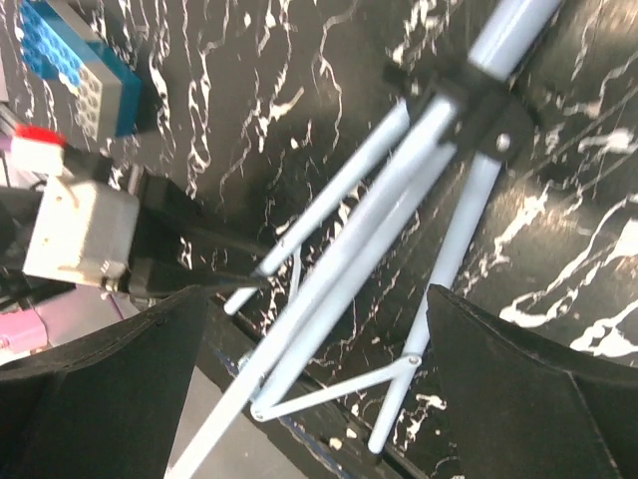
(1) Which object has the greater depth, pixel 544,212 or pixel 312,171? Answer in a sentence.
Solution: Ranking pixel 544,212 and pixel 312,171 by depth, the farther comes out as pixel 312,171.
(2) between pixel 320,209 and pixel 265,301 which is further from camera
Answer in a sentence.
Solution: In this photo, of pixel 320,209 and pixel 265,301, the more distant one is pixel 265,301.
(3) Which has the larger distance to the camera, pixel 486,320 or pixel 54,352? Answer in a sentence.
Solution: Between pixel 486,320 and pixel 54,352, the greater distance from the camera belongs to pixel 486,320.
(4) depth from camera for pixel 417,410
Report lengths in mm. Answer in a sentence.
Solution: From the lens, pixel 417,410 is about 310 millimetres away.
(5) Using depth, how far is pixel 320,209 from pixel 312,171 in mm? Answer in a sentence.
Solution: Between pixel 320,209 and pixel 312,171, the distance is 38 millimetres.
